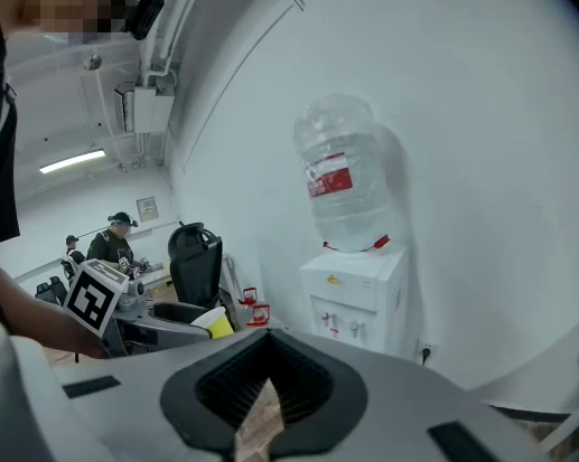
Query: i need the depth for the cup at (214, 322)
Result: 19.7 centimeters
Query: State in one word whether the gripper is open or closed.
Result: Unclear
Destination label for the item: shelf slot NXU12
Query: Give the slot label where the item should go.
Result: NXU12
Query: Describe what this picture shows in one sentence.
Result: A wide-angle view of a white-walled room shows a water dispenser with a large clear bottle on top, a black chair, and people wearing caps in the background.
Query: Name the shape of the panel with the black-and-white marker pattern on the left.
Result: Roughly square
